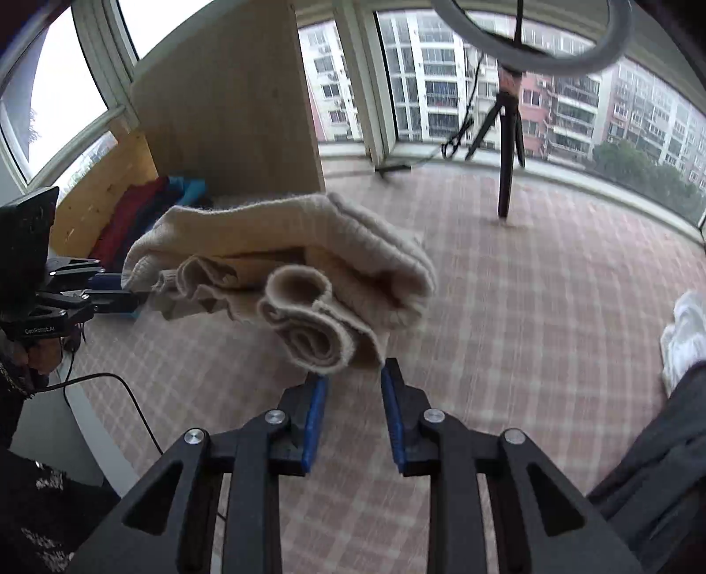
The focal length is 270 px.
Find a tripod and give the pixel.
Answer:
(507, 132)

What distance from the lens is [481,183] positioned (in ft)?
1.287

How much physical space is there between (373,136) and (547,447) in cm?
52.7

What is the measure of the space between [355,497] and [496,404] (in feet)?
0.516

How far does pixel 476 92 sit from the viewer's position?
34.6cm

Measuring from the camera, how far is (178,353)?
12.93 inches

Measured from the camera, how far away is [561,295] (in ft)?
0.852

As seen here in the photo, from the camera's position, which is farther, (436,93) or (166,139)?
(166,139)

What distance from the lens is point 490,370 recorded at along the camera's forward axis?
239 mm

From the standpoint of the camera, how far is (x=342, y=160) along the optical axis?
19.90 inches

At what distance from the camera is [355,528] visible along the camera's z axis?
18.0 cm

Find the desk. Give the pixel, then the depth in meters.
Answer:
[507, 309], 0.269 meters

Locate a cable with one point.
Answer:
(132, 392)

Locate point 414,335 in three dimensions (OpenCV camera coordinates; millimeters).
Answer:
(62, 41, 278)

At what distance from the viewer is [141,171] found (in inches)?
22.06

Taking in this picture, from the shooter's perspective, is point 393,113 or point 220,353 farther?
point 393,113

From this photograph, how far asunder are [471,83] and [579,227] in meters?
0.306

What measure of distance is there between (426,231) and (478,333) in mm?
159

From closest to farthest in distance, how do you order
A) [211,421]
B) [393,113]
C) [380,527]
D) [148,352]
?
[380,527] → [211,421] → [148,352] → [393,113]

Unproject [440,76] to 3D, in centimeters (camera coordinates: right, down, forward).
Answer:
(15.2, -39.3, 34.9)
